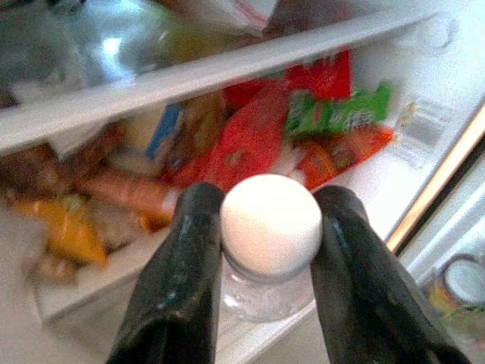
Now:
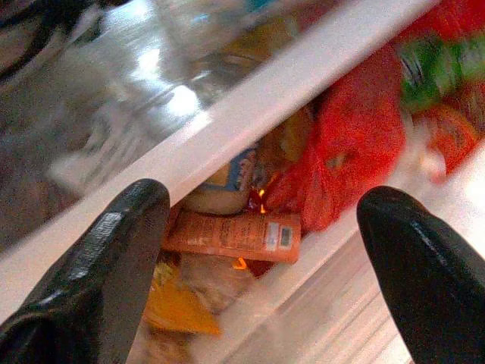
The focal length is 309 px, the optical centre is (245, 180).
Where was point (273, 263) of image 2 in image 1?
[165, 223]
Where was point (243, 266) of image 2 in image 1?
[140, 218]
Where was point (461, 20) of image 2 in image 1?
[333, 89]
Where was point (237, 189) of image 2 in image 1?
[154, 158]
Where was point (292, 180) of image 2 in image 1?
[195, 164]
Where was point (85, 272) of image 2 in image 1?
on the gripper
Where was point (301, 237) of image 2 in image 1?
hidden
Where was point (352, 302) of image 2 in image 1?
hidden
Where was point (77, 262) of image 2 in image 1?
on the gripper
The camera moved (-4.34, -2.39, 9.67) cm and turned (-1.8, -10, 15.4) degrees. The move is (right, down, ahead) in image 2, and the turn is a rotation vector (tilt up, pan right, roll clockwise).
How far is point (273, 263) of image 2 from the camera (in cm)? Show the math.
Same point in image 1: (165, 223)
Lens distortion: small
With the camera's turn undone = (165, 223) rotated by (1.8, 10, -15.4) degrees = (233, 224)
Disparity in x = 233 - 273 = -40 px
Pixels from centre = 233 - 245 = -12 px
Depth = (focal length * move right - pixels from centre * move ahead) / disparity = (309 * (-4.34) - (-12) * 9.67) / (-40) = (-1341.06 - (-116.04)) / (-40) = -1225.02 / (-40) = 30.6 cm
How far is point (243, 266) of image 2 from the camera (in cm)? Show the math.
Same point in image 1: (140, 218)
Lens distortion: small
With the camera's turn undone = (140, 218) rotated by (1.8, 10, -15.4) degrees = (209, 225)
Disparity in y = 225 - 266 = -41 px
Pixels from centre = 225 - 180 = 45 px
Depth = (focal length * move down - pixels from centre * move ahead) / disparity = (309 * (-2.39) - 45 * 9.67) / (-41) = (-738.51 - 435.15) / (-41) = -1173.66 / (-41) = 28.6 cm
